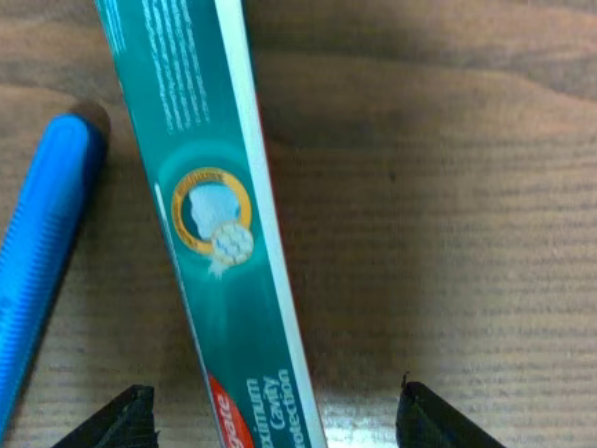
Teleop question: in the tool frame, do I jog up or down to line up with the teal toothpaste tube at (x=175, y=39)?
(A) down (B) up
B
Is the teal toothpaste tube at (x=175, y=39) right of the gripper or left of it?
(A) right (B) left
B
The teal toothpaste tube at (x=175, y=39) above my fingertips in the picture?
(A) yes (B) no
A
